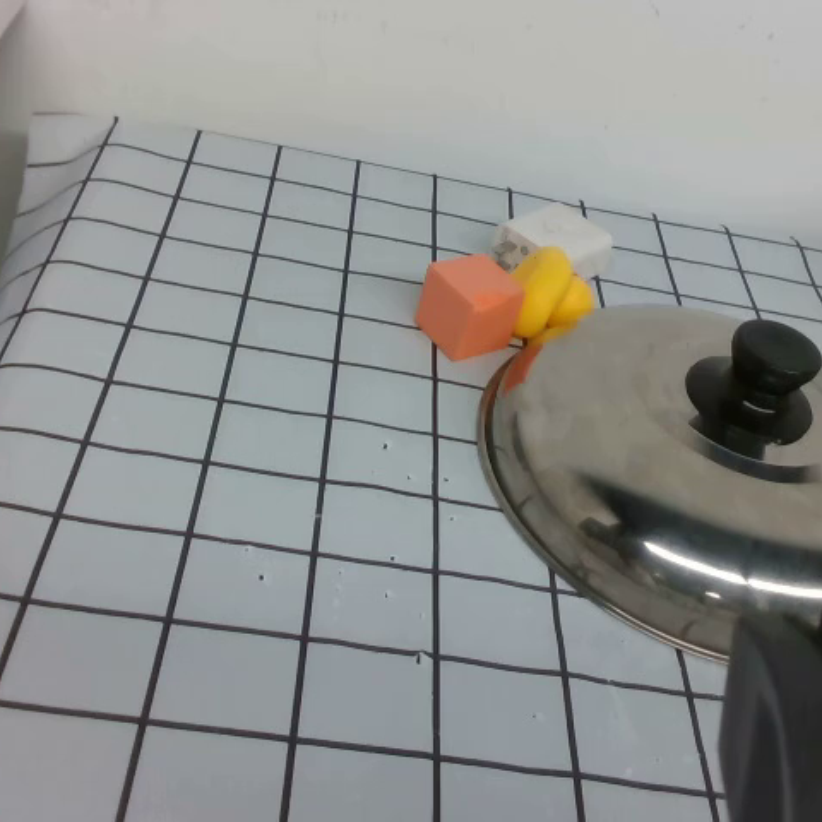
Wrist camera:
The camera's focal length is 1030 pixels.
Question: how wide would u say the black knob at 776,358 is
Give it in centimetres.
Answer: ~3.7 cm

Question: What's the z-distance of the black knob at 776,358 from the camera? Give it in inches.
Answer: ~17.2 in

